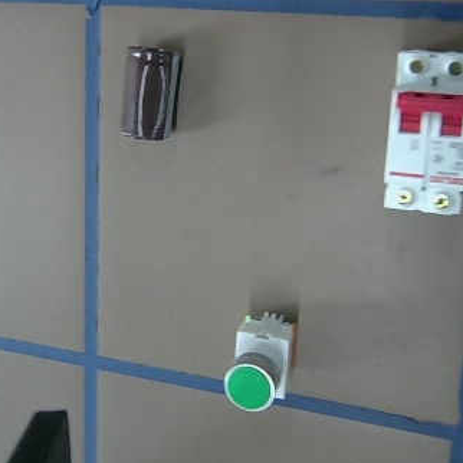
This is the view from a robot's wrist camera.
Q1. For alignment with the breaker at (x=433, y=102), what lateral step should the arm take?
[a] 3.3 inches to the right
[b] 3.3 inches to the left
A1. a

Q2. How much farther forward along the tool axis is the breaker at (x=433, y=102) than the fingertips?
[a] 2.7 inches
[b] 5.5 inches
A2. b

Q3. In this wrist-cam shot, should you move up or down to point straight at the breaker at (x=433, y=102)?
[a] down
[b] up
A3. b

